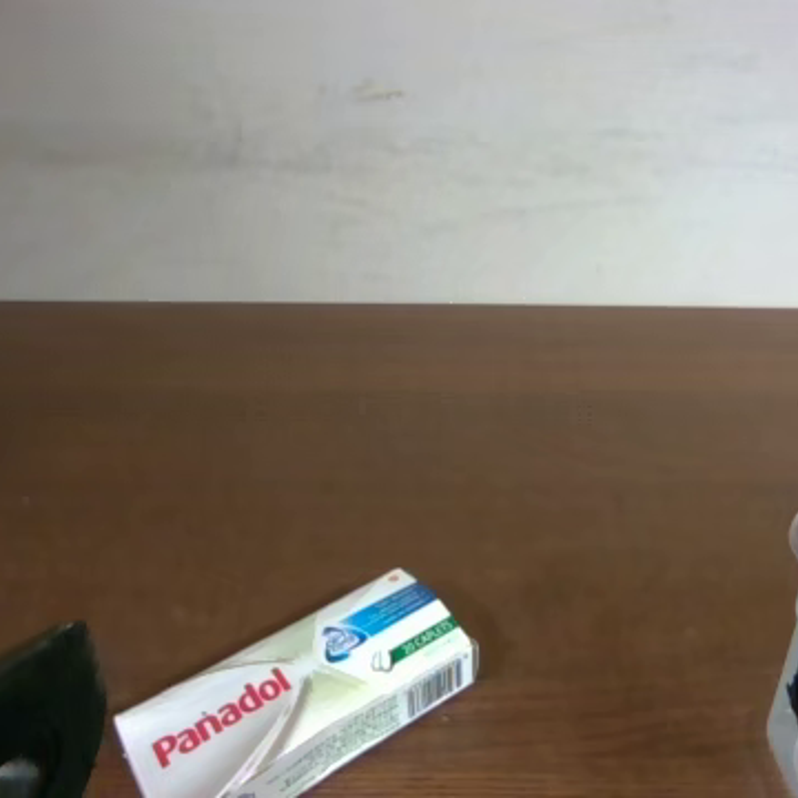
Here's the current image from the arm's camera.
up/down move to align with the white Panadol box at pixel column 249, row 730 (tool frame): down 0.131 m
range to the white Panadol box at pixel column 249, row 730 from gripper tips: 0.176 m
